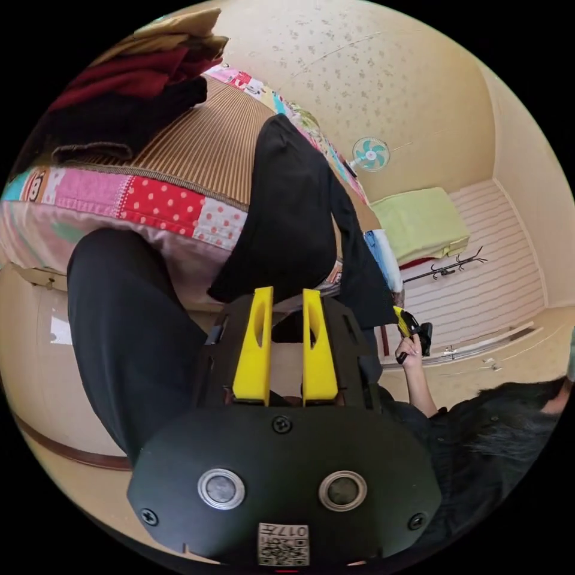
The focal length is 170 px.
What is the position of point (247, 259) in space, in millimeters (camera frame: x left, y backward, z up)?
(73, -273, 56)

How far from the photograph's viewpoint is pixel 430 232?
1534 millimetres

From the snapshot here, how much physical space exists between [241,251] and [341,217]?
1.198 feet

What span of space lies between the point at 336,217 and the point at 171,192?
444 millimetres

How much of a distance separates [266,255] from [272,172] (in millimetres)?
195

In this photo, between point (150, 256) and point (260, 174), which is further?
point (260, 174)

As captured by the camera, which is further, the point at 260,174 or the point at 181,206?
the point at 260,174

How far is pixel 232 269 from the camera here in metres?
0.276

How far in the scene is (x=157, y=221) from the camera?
168mm

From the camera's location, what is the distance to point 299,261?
0.327 meters

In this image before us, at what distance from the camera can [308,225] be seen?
1.105 ft

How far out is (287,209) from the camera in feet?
0.996

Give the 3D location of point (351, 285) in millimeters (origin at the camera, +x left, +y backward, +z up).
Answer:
(-172, -463, 23)

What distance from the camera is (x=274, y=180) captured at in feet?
0.990

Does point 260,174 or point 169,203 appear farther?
point 260,174

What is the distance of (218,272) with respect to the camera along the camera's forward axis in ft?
0.959

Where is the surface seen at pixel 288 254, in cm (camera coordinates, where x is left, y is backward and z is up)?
(0.4, -30.7, 7.2)

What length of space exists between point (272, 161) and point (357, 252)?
0.336 metres

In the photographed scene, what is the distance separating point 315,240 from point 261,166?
0.197 metres

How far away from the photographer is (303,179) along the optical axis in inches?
14.57

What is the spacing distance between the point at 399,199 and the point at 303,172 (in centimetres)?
207.8
